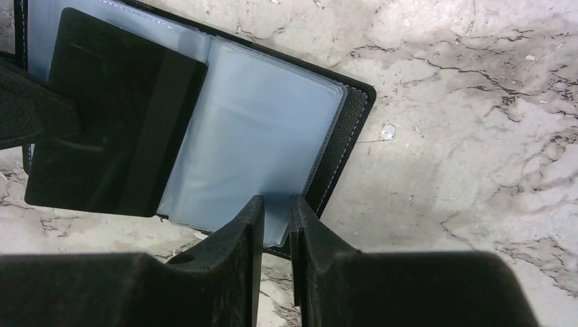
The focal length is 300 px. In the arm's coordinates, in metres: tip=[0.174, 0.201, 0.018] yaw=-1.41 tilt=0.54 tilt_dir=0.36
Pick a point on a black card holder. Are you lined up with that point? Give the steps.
Black card holder: at (360, 99)
Spot straight below the gripper: (279, 197)
Error right in the picture ≈ 0.039 m
Error up in the picture ≈ 0.050 m
Picture right, in the arm's axes = (cos(yaw), sin(yaw)) = (cos(-1.41), sin(-1.41)) = (0.160, -0.987)
Picture up, in the arm's axes = (-sin(yaw), cos(yaw)) = (0.987, 0.160)
Move = error right × picture right + error up × picture up = 0.039 × (0.160, -0.987) + 0.050 × (0.987, 0.160) = (0.056, -0.030) m
Target = tip + move = (0.174, 0.201) + (0.056, -0.030) = (0.230, 0.171) m
Distance to move = √(0.056² + (-0.030)²) = 0.064 m
Lined up (within 0.02 m)? 0.064 ≥ 0.02, so no
